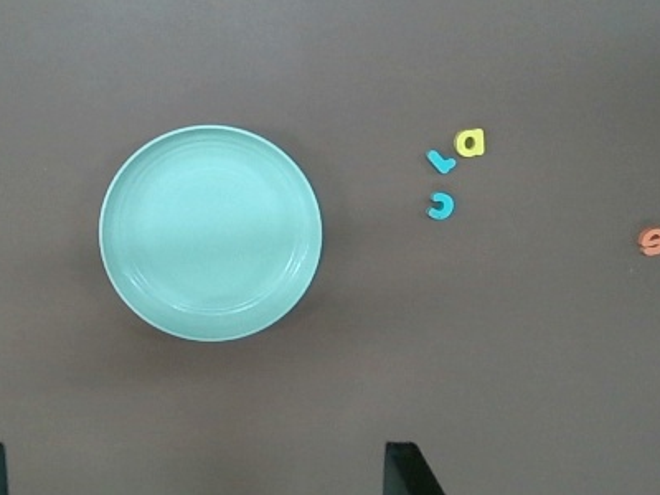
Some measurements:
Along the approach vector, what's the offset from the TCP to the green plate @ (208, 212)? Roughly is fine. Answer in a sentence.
Projected onto the approach axis, the distance from the fingertips to the green plate comes to 426 millimetres.
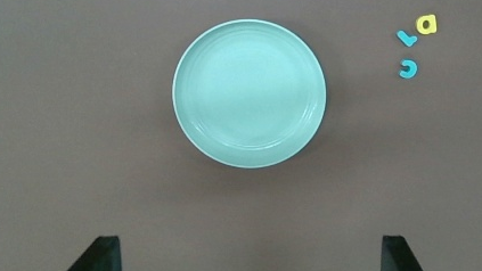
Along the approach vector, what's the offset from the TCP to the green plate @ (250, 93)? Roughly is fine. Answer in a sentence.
Projected onto the approach axis, the distance from the fingertips to the green plate comes to 430 millimetres.
